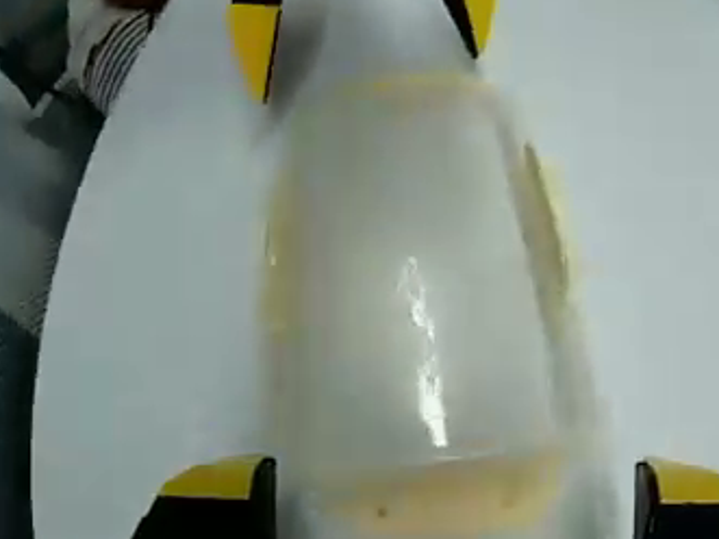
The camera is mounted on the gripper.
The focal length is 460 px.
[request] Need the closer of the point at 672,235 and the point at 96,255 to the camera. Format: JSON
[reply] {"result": "point at 672,235"}
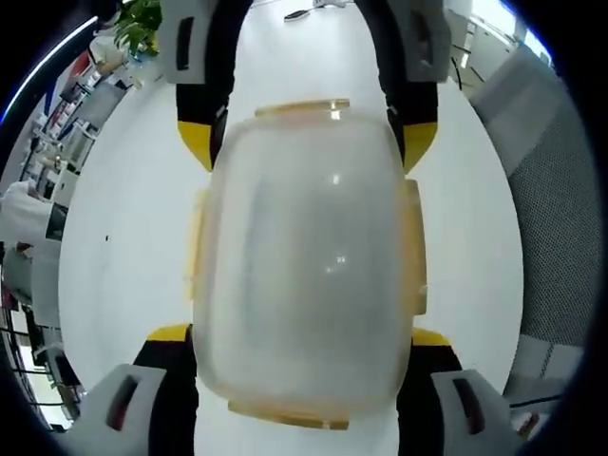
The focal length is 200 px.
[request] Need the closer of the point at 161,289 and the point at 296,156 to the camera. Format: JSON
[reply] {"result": "point at 296,156"}
